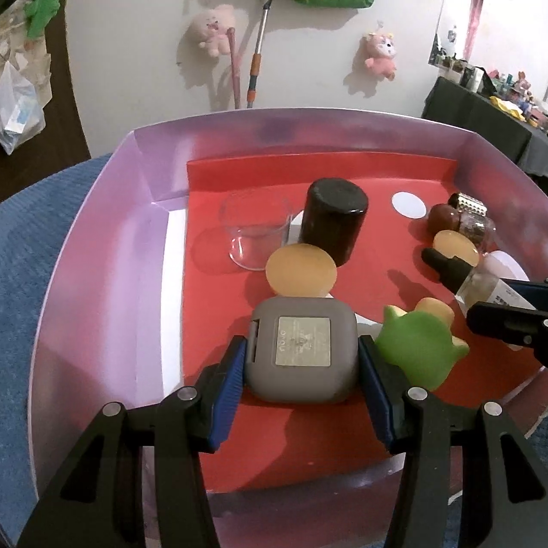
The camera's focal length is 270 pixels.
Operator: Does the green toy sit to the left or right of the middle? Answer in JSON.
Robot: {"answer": "right"}
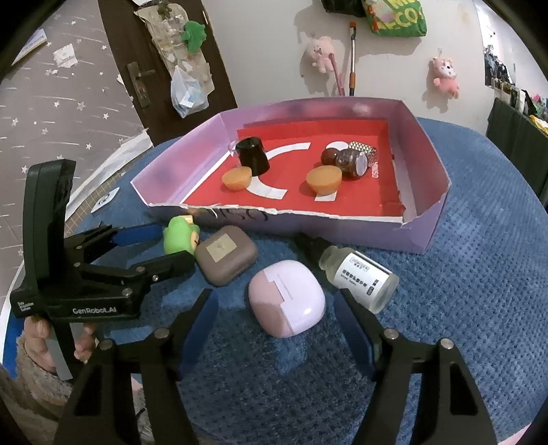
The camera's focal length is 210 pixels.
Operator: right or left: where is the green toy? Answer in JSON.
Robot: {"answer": "left"}
